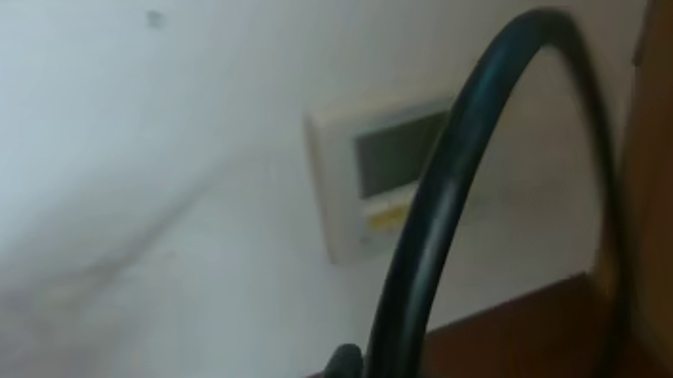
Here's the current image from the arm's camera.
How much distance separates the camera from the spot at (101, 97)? 12.5 in
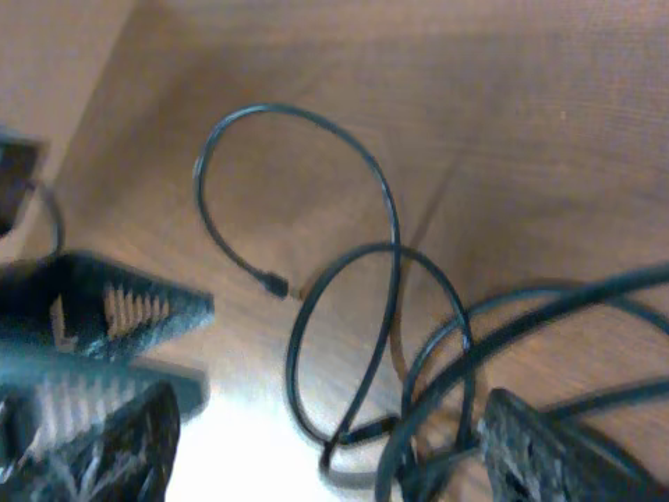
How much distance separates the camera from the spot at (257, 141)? 18.2 in
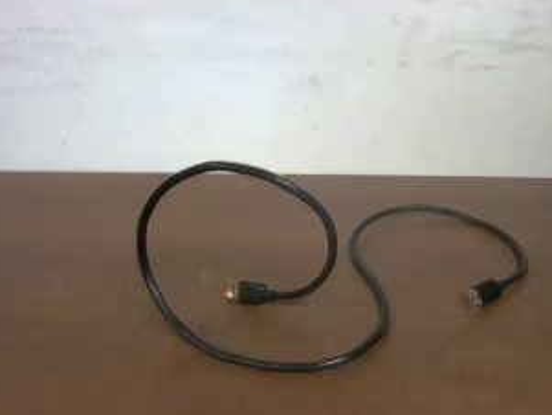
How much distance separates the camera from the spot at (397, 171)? 24.3 in
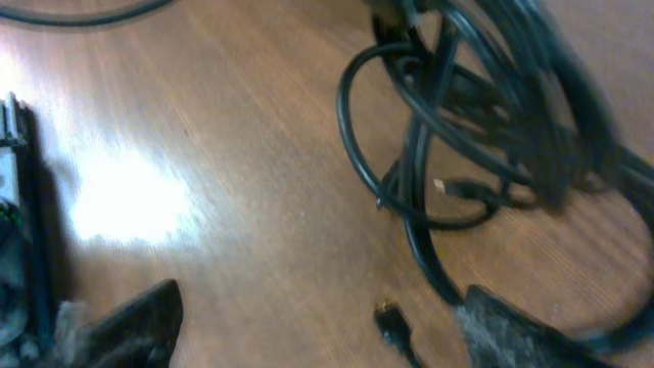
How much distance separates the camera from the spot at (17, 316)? 8.6 in
